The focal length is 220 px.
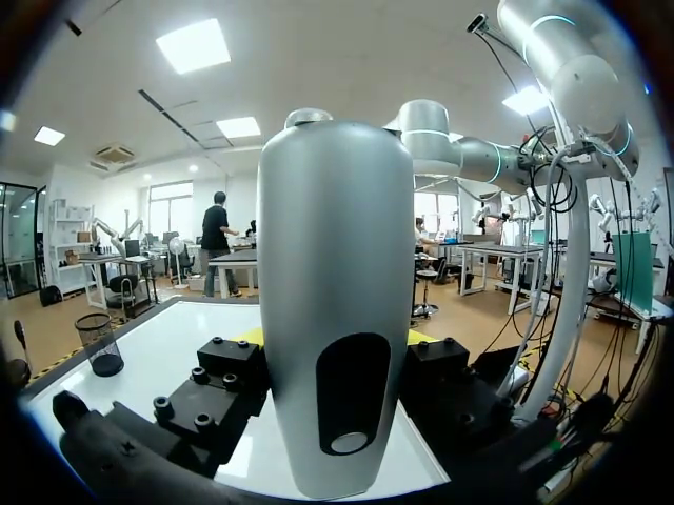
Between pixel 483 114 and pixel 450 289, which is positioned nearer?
pixel 483 114

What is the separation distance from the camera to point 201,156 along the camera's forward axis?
3491mm

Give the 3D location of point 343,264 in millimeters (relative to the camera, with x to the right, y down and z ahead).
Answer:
(2, 5, 64)

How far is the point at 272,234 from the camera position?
0.069 m

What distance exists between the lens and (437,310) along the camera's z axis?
246.9cm

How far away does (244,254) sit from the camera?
6.932 ft

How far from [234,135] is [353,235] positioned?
3.822 m

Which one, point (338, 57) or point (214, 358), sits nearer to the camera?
point (214, 358)

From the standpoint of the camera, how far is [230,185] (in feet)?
15.997

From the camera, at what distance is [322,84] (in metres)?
1.998

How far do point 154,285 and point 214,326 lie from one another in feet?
10.291

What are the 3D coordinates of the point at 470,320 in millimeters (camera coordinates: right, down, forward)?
(1490, 830, 2053)

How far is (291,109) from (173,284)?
3.960 metres

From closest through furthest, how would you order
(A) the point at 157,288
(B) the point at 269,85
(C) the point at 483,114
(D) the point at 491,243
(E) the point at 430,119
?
1. (E) the point at 430,119
2. (B) the point at 269,85
3. (C) the point at 483,114
4. (A) the point at 157,288
5. (D) the point at 491,243

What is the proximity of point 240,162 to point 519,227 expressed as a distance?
538.7 cm

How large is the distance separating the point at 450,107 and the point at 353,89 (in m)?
1.332

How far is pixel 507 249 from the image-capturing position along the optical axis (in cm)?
219.0

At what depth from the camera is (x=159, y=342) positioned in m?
0.345

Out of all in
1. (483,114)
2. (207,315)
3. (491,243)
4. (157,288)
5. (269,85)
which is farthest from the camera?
(491,243)

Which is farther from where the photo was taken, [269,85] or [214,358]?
[269,85]

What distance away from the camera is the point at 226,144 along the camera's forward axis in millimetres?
3356

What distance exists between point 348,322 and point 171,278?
5.324 m

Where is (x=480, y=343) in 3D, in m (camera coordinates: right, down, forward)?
(1.277, 0.864, 1.524)
